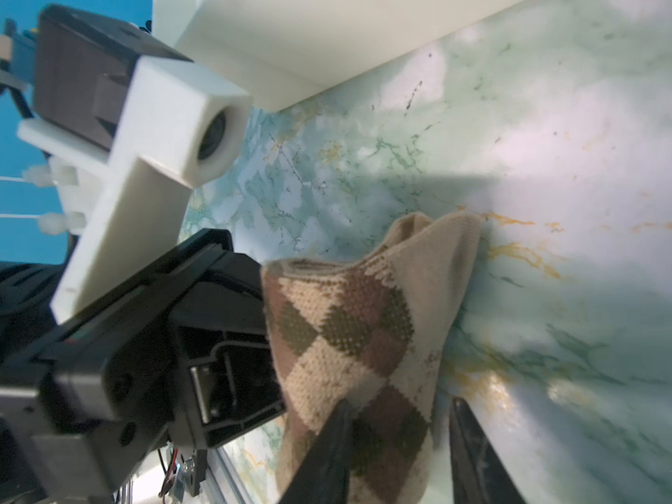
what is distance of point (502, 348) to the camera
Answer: Its depth is about 10.0 cm.
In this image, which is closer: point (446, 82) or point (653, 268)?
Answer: point (653, 268)
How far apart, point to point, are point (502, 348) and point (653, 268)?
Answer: About 4.9 cm, straight-line.
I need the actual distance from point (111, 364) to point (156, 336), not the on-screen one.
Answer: The distance is about 1.6 cm.
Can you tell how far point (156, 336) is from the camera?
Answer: Somewhere near 12.0 cm.
